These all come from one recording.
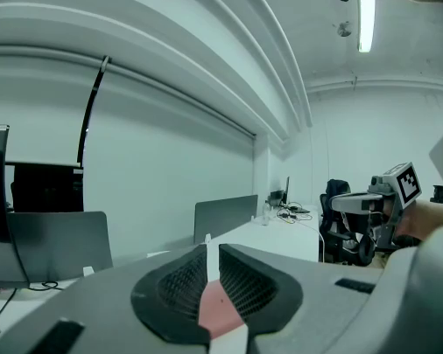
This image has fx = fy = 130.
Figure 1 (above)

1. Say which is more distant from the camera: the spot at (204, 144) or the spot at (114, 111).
The spot at (204, 144)
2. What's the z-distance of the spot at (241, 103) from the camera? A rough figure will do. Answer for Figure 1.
About 1195 mm
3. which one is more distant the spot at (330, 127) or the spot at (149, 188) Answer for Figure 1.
The spot at (330, 127)
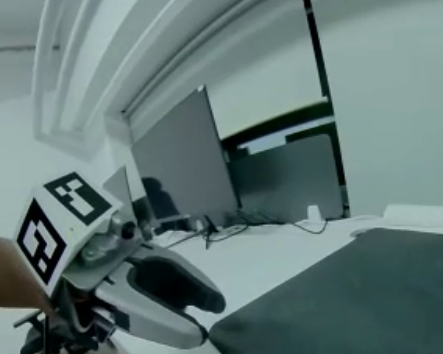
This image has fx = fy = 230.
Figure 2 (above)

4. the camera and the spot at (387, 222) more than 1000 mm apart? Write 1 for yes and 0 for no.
0
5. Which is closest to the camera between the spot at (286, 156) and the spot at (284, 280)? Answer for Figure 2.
The spot at (284, 280)
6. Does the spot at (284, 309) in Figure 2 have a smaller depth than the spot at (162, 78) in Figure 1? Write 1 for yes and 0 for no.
1
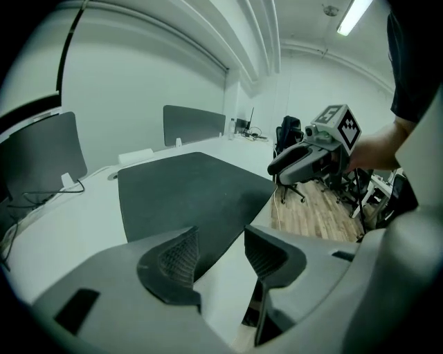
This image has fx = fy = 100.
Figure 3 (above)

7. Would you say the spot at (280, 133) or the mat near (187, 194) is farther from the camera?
The spot at (280, 133)
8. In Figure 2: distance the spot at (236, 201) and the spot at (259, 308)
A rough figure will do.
About 423 mm
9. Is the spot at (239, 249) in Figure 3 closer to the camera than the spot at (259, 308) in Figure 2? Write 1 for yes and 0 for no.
1
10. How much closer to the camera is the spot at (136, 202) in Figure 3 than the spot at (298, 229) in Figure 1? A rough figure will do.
789 mm
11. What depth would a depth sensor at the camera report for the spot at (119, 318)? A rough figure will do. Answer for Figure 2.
About 178 mm
